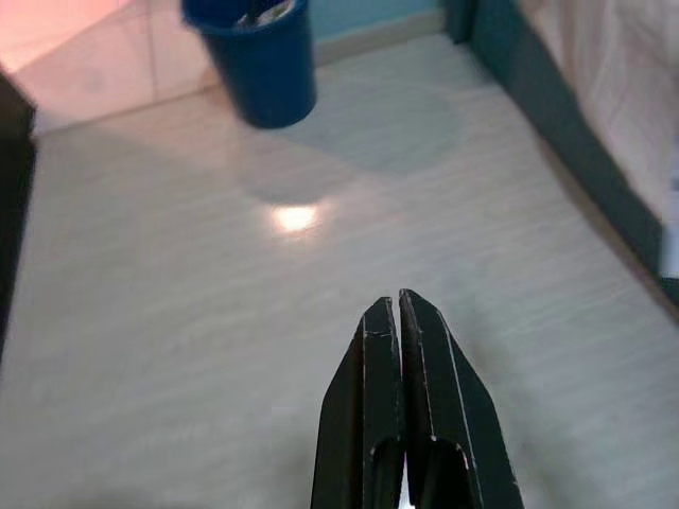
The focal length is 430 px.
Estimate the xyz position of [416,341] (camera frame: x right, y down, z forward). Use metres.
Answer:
(0.014, 0.017, 0.083)

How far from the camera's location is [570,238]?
0.831 metres

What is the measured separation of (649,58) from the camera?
2.044ft

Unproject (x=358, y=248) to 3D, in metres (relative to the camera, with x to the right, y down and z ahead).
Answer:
(0.029, -0.009, 0.861)

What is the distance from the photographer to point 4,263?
875 mm

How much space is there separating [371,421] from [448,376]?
0.052ft

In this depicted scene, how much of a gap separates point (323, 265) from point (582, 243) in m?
0.500

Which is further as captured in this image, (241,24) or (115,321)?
(241,24)

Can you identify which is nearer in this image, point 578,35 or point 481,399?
point 481,399

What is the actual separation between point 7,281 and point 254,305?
514 millimetres

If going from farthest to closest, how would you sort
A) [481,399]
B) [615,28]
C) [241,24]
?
[241,24] > [615,28] > [481,399]

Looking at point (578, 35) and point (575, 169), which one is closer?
point (578, 35)

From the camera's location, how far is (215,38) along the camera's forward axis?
0.861 meters

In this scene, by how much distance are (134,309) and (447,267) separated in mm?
618

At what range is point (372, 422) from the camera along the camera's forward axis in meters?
0.070

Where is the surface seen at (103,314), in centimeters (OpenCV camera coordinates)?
(-47.5, 12.1, 85.4)

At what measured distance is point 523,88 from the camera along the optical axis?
0.969 meters

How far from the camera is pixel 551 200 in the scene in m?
0.867

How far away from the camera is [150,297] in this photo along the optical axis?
2.826 ft

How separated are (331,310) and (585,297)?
46.4 cm

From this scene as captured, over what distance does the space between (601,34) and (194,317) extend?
85.3cm

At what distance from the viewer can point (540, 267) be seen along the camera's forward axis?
0.814m

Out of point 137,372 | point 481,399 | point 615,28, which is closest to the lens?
point 481,399
